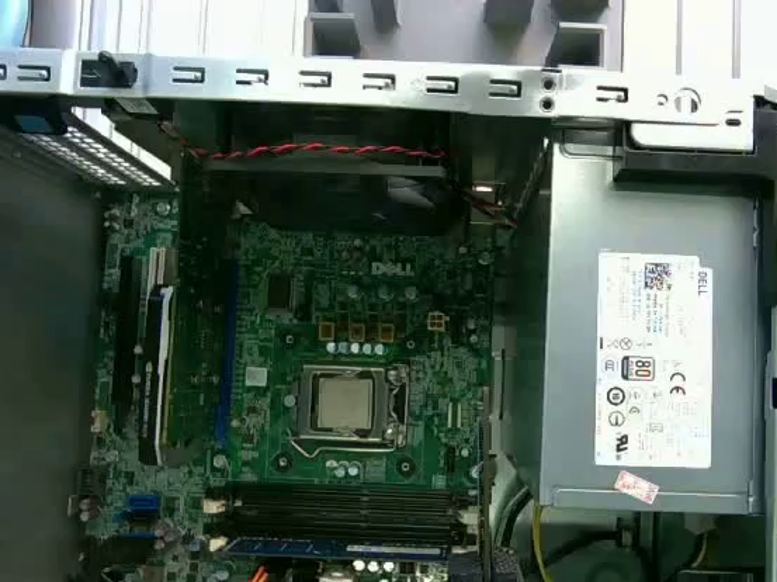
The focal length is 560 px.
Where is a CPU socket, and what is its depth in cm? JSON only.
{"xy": [347, 404], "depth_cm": 33.6}
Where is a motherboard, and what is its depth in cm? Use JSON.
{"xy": [295, 376], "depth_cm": 34.2}
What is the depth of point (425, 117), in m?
0.206
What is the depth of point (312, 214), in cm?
26.4
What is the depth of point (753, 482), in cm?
20.0
